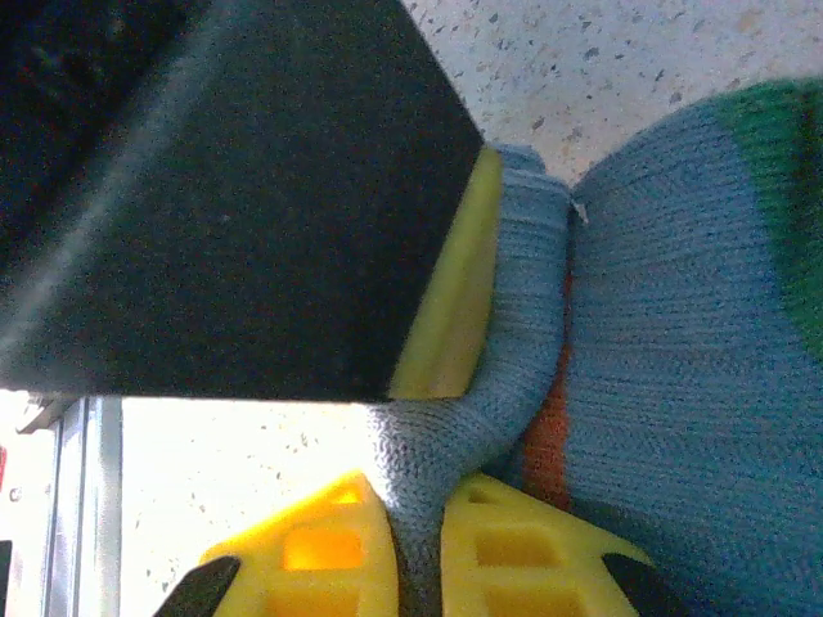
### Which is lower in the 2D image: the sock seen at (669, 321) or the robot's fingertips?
the robot's fingertips

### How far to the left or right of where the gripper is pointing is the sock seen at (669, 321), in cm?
right 3.9

